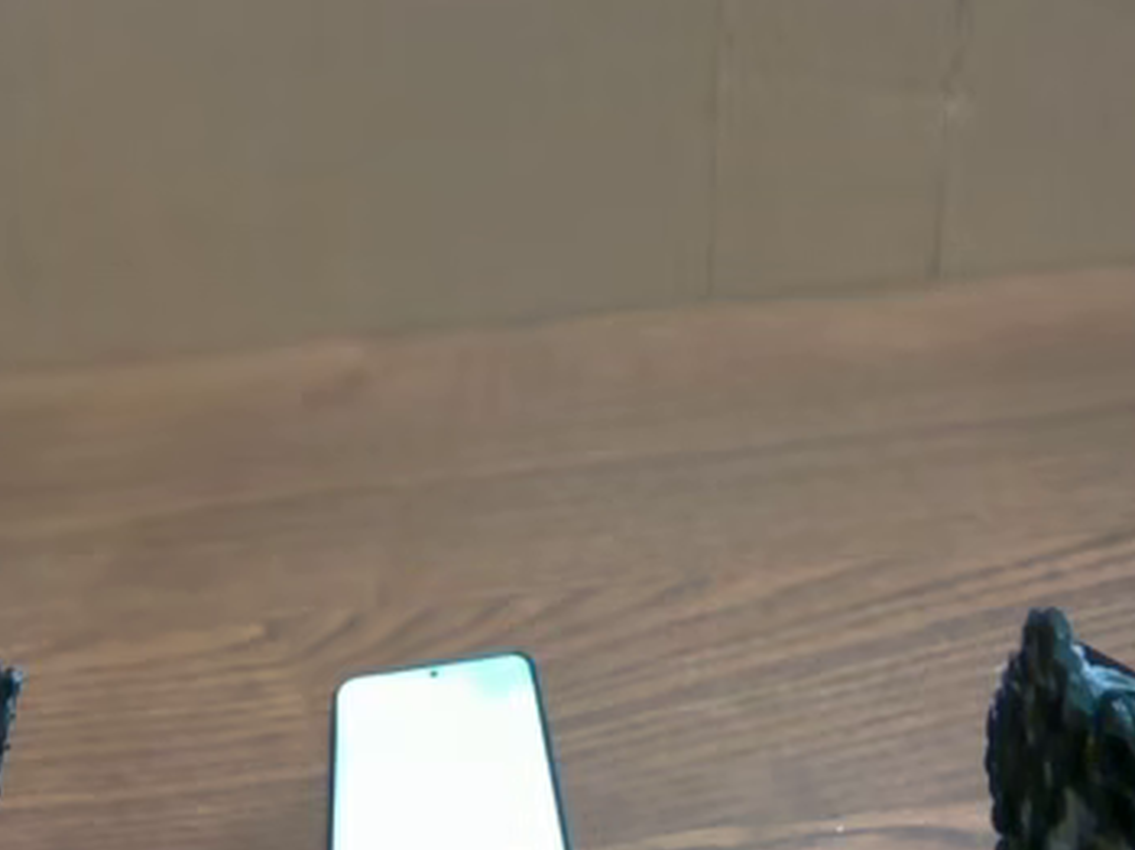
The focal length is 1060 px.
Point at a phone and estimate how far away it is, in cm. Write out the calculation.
Location: (449, 822)
Edges: (332, 772), (552, 772)
Size in pixels = 552 - 332 = 220 px
Physical size ≈ 7.5 cm
Distance from the camera = focal length · physical size / size in pixels = 1060 · 7.5 / 220 = 36.1 cm
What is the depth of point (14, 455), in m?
0.575
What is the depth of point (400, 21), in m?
0.596
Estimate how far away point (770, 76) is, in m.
0.623
